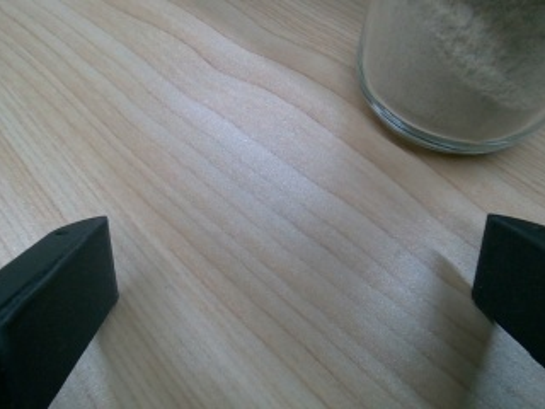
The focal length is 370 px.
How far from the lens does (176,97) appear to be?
145 mm

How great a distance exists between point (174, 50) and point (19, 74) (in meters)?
0.064

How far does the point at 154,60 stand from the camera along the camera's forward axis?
15.4 centimetres

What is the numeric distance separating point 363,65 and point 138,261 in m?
0.105

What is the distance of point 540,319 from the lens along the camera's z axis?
0.243 ft

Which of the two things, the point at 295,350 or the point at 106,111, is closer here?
the point at 295,350

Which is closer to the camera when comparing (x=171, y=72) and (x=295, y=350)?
(x=295, y=350)

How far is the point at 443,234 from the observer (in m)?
0.124

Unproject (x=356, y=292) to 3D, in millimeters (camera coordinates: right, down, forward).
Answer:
(26, 27, 114)

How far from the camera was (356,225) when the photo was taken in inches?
4.89

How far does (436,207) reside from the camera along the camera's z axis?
129mm

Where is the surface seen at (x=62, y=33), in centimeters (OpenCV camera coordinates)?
(-9.3, -7.6, 15.9)

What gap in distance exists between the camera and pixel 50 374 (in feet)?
0.205

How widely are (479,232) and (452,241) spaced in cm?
1.1

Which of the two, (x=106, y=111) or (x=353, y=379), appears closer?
(x=353, y=379)

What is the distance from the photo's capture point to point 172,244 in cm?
11.8

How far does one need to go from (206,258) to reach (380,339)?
0.057 m

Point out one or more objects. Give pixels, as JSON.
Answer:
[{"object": "glass jar", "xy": [486, 77]}]
